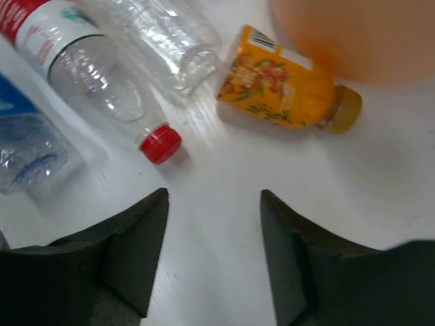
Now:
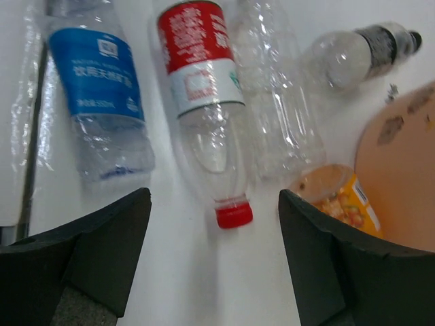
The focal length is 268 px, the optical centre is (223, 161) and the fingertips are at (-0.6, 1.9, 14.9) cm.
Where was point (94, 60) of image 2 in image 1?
out of view
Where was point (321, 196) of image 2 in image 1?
[225, 73]
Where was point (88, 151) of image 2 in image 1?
out of view
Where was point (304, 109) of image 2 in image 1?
out of view
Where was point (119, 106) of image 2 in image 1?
out of view
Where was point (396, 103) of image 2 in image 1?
out of view
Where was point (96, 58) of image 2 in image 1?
out of view
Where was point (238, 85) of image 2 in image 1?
[81, 20]
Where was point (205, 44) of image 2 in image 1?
[16, 1]
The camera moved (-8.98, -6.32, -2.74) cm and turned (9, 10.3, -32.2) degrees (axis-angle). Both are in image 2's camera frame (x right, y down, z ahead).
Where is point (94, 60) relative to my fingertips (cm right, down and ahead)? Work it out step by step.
In image 1: out of view, so can't triangulate
Estimated depth ≈ 18.6 cm
Right of the camera ≈ -9.1 cm
Down from the camera ≈ -7.1 cm
From the fingertips = (right, down, depth) − fingertips = (-9.1, -7.1, 18.6) − (-0.6, 1.9, 14.9) = (-8.5, -9.0, 3.7) cm
Would the fingertips close on that exact spot? no
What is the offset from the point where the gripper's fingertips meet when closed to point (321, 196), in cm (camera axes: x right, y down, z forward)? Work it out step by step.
In image 1: (225, 73)
Lens distortion: small
With the camera's turn undone = (225, 73) rotated by (-9, -10.3, 32.2) degrees = (214, 117)
Shift in x = 214 − 321 = -107 px
Pixels from centre = 214 − 223 = -9 px
Depth = (focal length × move right − pixels from centre × move ahead) ÷ shift = (268 × (-8.98) − (-9) × (-2.74)) ÷ (-107) = (-2406.64 − 24.66) ÷ (-107) = -2431.3 ÷ (-107) = 22.7 cm
Right of the camera = (x − centre x) × depth ÷ focal length = (321 − 223) × 22.7 ÷ 268 = 8.3 cm
Down from the camera = (y − centre y) × depth ÷ focal length = (196 − 161) × 22.7 ÷ 268 = 3.0 cm
From the fingertips = (right, down, depth) − fingertips = (8.3, 3.0, 22.7) − (-0.6, 1.9, 14.9) = (8.9, 1.1, 7.8) cm
Would the fingertips close on that exact spot? no
